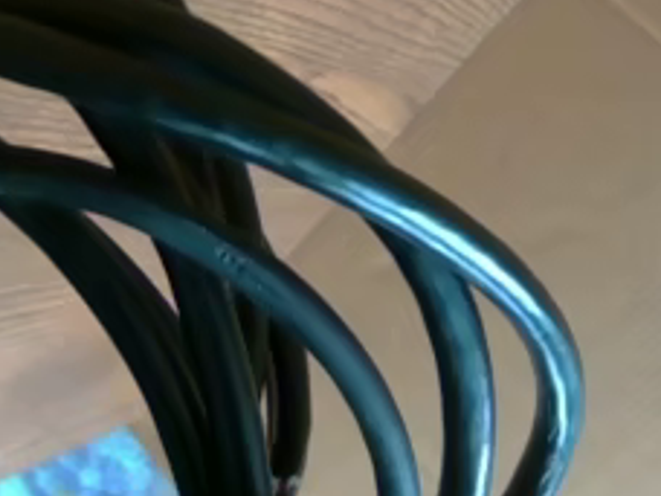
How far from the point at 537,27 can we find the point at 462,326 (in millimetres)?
710

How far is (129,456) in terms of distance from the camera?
0.964 metres

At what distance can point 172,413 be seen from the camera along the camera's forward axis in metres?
0.089

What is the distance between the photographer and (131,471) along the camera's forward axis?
0.968m

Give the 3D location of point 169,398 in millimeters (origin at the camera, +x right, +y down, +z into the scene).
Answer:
(-15, 14, 89)

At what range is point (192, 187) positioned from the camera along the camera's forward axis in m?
0.085

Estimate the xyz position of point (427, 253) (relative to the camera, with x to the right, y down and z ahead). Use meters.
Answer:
(0.009, 0.000, 0.088)

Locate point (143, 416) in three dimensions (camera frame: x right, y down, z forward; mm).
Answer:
(-187, 167, 929)

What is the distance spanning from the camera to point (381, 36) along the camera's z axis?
1.972 feet

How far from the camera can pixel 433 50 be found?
2.300ft

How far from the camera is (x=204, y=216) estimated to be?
0.084m

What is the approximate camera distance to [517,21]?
0.765m

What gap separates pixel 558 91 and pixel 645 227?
0.411 ft

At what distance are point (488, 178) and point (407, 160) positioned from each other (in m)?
0.071

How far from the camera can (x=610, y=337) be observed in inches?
30.18

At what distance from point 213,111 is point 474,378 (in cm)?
3.6

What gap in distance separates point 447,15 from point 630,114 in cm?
17.8
